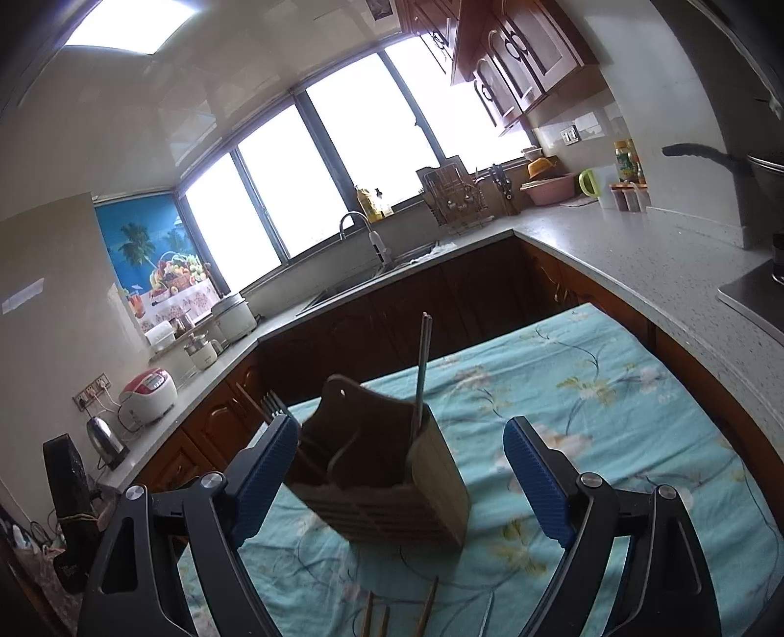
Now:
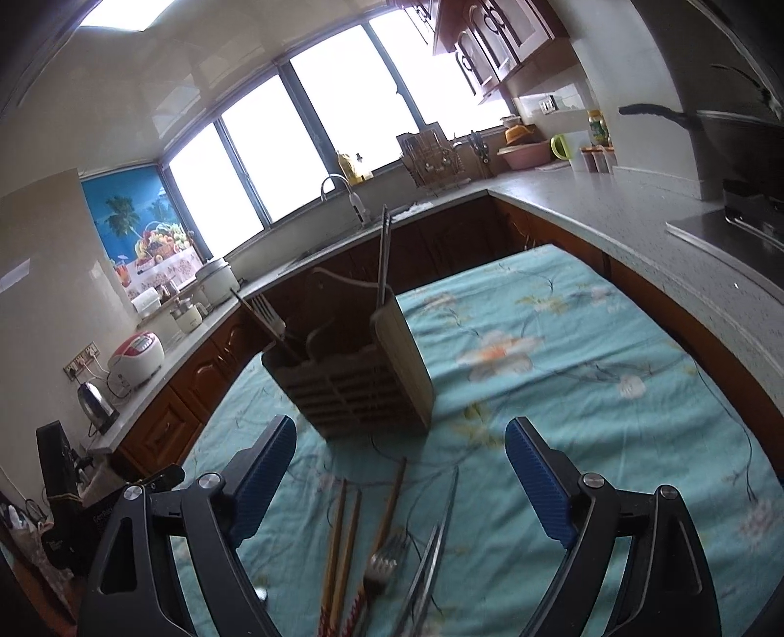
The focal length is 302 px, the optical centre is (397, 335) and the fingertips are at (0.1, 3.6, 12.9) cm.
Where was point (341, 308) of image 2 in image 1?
[367, 420]
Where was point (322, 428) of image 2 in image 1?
[345, 534]
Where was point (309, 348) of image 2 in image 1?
[332, 475]
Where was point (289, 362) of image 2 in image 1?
[309, 479]
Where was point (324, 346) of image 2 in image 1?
[349, 468]
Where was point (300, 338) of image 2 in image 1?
[320, 448]
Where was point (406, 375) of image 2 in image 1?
[443, 502]
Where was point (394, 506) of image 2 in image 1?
[424, 627]
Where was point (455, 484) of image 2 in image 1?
[490, 609]
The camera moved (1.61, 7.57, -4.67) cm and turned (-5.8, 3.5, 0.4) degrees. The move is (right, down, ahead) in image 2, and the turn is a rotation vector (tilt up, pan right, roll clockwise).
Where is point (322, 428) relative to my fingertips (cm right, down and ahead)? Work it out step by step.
Match in image 1: (345, 534)
Lens distortion: too large to triangulate
Depth by eye ≈ 32.8 cm
Right of the camera ≈ -8.7 cm
Down from the camera ≈ 10.7 cm
Offset = (right, down, depth) − fingertips = (-8.7, 10.7, 32.8) − (0.1, 3.6, 12.9) = (-8.8, 7.1, 19.9) cm
If I closed now, would that point be between the fingertips? no
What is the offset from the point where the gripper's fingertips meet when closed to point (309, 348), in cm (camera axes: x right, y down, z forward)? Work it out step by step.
Match in image 1: (332, 475)
Lens distortion: too large to triangulate
Depth by eye ≈ 26.2 cm
Right of the camera ≈ -7.8 cm
Down from the camera ≈ 1.1 cm
Offset = (right, down, depth) − fingertips = (-7.8, 1.1, 26.2) − (0.1, 3.6, 12.9) = (-7.9, -2.5, 13.3) cm
If I closed now, would that point be between the fingertips? no
